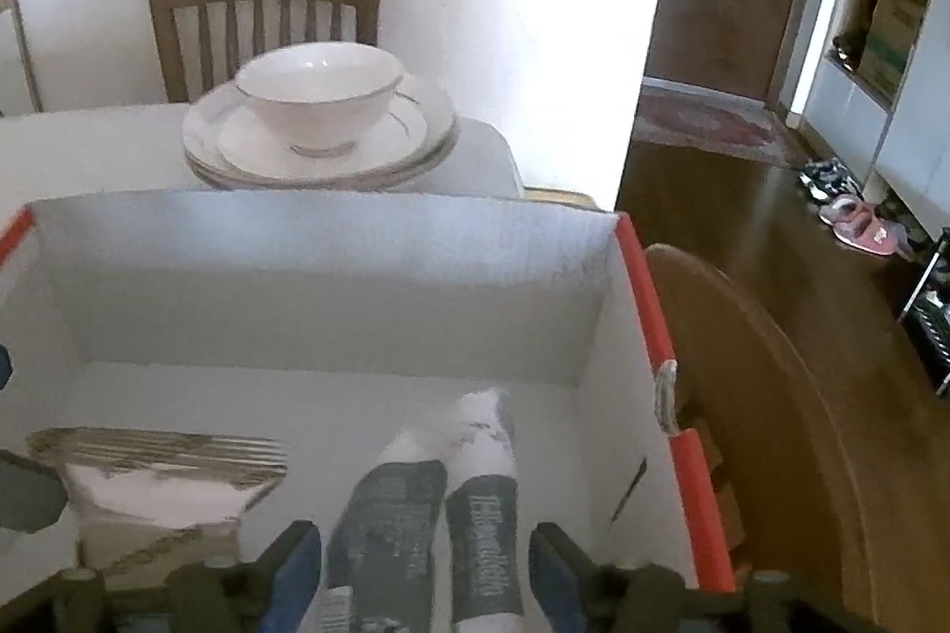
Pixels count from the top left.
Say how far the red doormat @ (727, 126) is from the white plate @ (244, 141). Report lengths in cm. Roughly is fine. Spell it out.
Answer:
two hundred fifty-one centimetres
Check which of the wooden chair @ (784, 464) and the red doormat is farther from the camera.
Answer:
the red doormat
